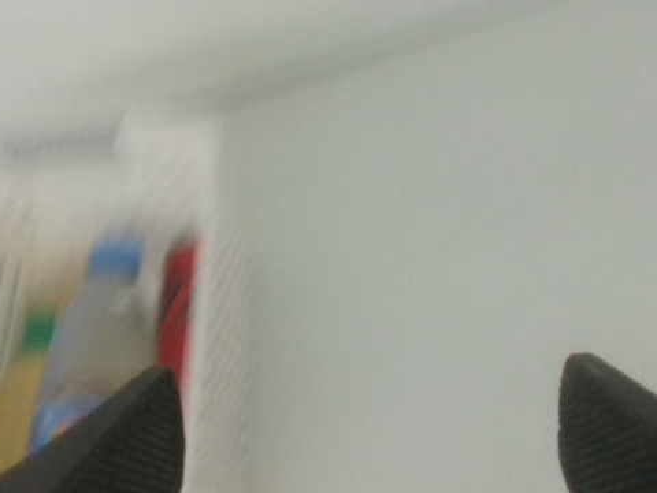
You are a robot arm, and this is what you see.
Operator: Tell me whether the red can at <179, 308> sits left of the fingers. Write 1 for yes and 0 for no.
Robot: 1
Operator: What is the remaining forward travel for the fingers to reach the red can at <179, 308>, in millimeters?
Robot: 276
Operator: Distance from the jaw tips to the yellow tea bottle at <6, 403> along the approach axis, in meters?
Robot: 0.236
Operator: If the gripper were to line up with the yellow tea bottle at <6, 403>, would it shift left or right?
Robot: left
